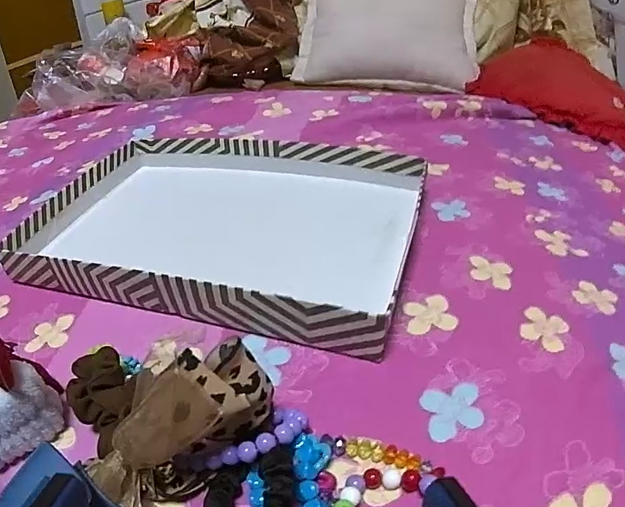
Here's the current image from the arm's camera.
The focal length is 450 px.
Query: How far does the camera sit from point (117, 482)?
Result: 164 mm
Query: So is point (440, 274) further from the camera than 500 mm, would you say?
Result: No
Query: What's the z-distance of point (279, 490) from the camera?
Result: 157 mm
